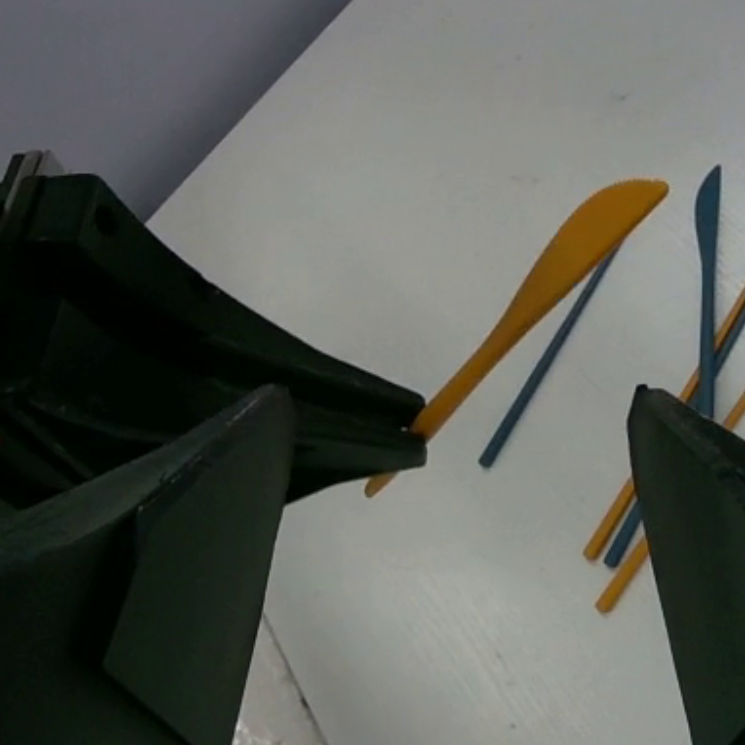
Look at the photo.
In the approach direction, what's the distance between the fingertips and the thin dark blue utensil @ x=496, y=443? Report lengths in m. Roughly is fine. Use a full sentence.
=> Looking down the gripper's axis, the fingertips are behind the thin dark blue utensil @ x=496, y=443 by 0.16 meters.
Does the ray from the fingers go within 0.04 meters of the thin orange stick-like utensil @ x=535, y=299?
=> yes
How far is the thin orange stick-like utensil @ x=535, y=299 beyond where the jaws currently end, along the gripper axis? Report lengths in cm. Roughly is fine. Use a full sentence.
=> To be level with the thin orange stick-like utensil @ x=535, y=299, the gripper must still advance 4 centimeters.
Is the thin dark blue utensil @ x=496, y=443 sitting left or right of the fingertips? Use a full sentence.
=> Relative to my fingers, the thin dark blue utensil @ x=496, y=443 is on my right.
